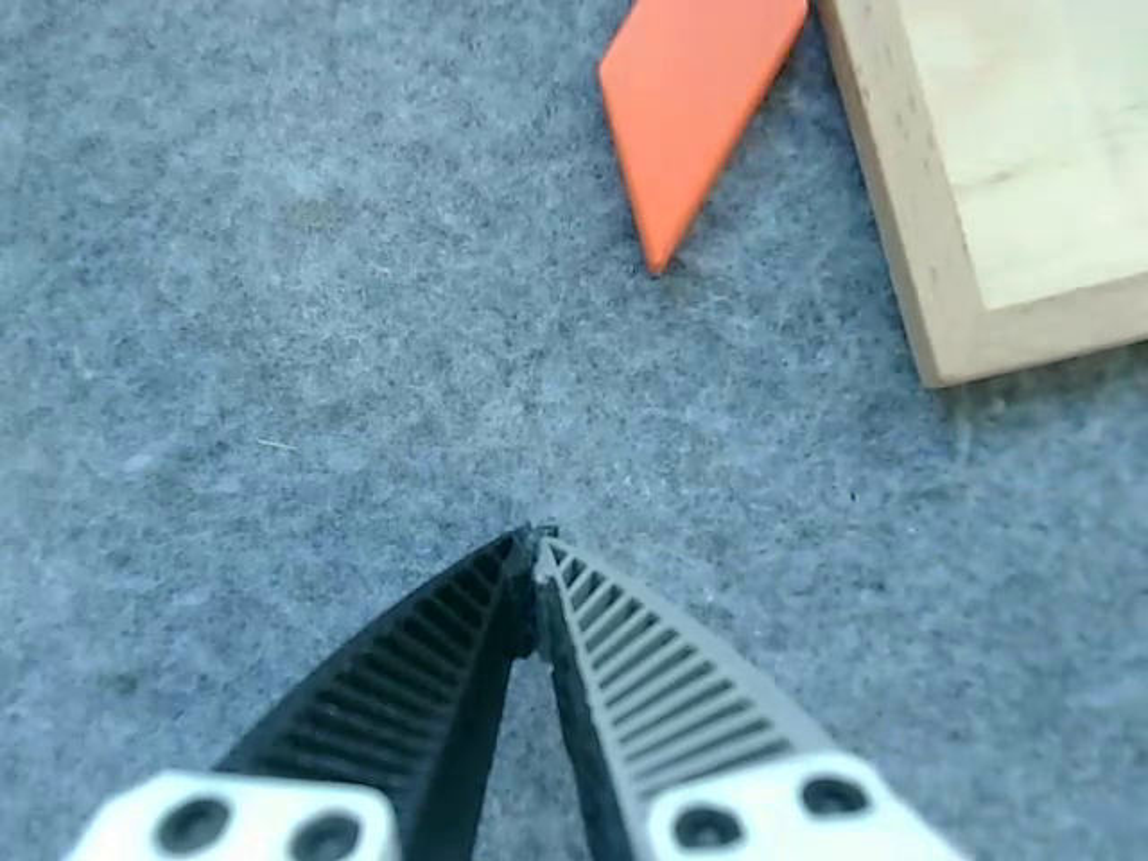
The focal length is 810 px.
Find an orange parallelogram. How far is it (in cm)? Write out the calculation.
Location: (693, 90)
Opposite edges: (601, 62), (738, 141)
Size in the image = sqrt((738 - 601)^2 + (141 - 62)^2) = 158 px
Actual size: about 2.5 cm
Distance = focal length * actual size / size in the image = 810 * 2.5 / 158 = 12.8 cm
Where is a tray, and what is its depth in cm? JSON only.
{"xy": [915, 217], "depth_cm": 12.3}
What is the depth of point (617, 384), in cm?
13.4
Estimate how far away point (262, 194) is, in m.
0.144
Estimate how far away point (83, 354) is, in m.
0.146
